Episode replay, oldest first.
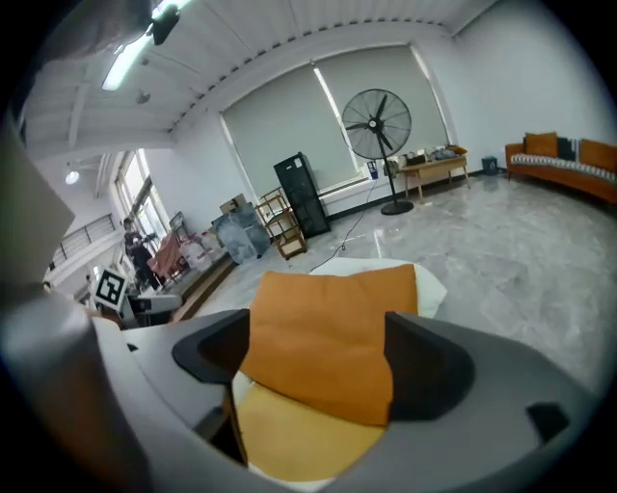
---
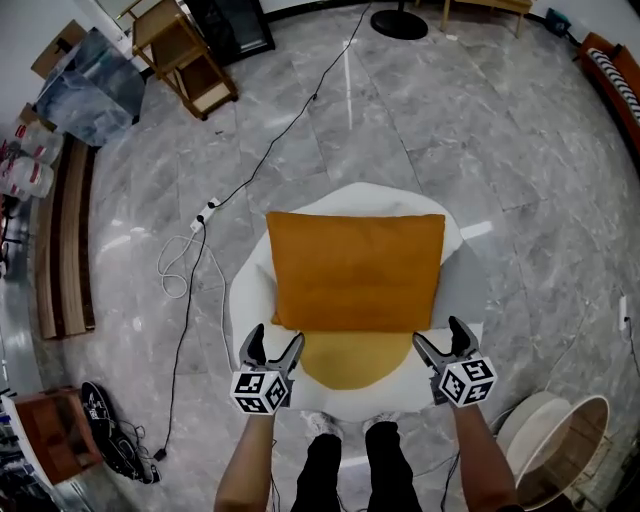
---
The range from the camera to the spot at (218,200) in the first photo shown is 2.44 m.
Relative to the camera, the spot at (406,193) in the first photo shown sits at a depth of 1.89 m.
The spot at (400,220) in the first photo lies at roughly 1.41 m from the camera.
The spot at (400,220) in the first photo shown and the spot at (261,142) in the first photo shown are 2.41 m apart.
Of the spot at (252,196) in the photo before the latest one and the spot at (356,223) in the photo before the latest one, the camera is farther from the spot at (252,196) in the photo before the latest one.
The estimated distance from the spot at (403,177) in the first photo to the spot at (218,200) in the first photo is 3.23 m.
